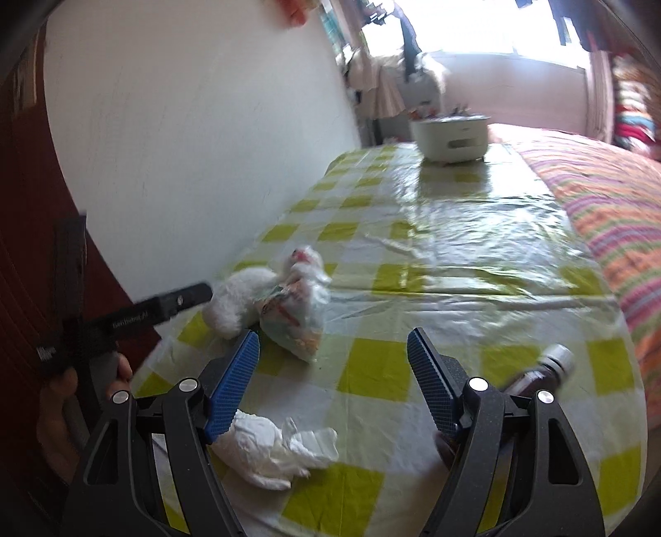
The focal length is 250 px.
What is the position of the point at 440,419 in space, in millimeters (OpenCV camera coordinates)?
(37, 52, 71)

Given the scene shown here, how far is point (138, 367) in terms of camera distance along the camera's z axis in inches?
10.33

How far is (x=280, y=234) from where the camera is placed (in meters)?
0.444

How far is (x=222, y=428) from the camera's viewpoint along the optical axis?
0.068m

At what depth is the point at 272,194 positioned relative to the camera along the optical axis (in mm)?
775

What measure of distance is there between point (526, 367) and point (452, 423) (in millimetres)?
149

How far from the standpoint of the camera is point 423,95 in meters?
1.465

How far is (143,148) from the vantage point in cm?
37.2

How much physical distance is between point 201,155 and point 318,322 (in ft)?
1.778

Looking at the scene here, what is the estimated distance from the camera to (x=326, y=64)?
3.363ft

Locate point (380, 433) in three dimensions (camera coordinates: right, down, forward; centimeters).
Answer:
(3.4, 11.4, 14.9)

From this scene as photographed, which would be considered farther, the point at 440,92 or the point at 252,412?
the point at 440,92

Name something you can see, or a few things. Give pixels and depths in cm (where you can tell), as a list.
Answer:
- silver cap (557, 359)
- crumpled white tissue (273, 452): 12.5 cm

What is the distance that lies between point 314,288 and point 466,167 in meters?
0.511

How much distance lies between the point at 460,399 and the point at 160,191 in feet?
1.915

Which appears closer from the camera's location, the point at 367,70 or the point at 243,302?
the point at 243,302

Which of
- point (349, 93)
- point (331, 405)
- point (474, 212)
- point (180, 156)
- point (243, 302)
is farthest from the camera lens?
point (349, 93)

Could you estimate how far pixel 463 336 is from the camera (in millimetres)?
194
